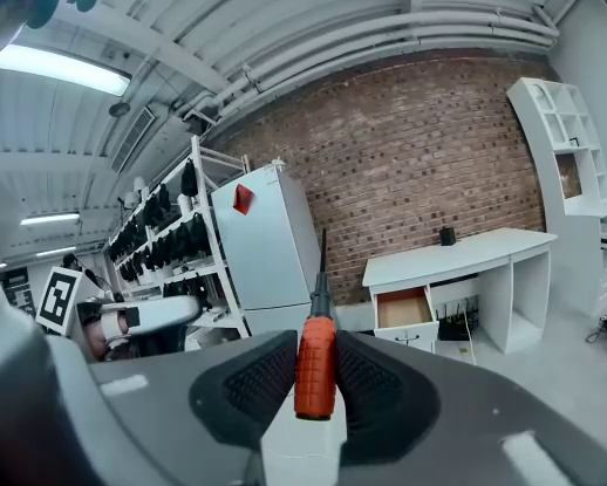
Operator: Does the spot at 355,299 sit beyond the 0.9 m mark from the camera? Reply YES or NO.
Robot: YES
